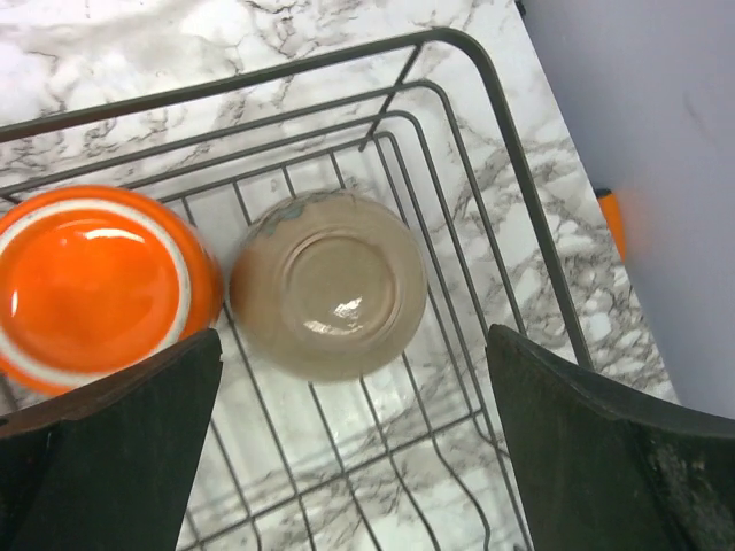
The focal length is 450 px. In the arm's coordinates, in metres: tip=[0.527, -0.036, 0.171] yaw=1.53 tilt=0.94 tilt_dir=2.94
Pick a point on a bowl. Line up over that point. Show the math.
Bowl: at (330, 284)
Spot straight below the gripper: (329, 327)
Offset right in the picture ≈ 0.000 m
Offset up in the picture ≈ 0.019 m
Picture right, in the arm's axes = (cos(yaw), sin(yaw)) = (cos(1.53), sin(1.53)) = (0.041, 0.999)
Picture up, in the arm's axes = (-sin(yaw), cos(yaw)) = (-0.999, 0.041)
Move = offset right × picture right + offset up × picture up = 0.000 × (0.041, 0.999) + 0.019 × (-0.999, 0.041) = (-0.019, 0.001) m
New position = tip + move = (0.527, -0.036) + (-0.019, 0.001) = (0.508, -0.035) m
Distance to move = √((-0.019)² + 0.001²) = 0.019 m
Already lined up (within 0.02 m)? 0.019 < 0.02, so yes
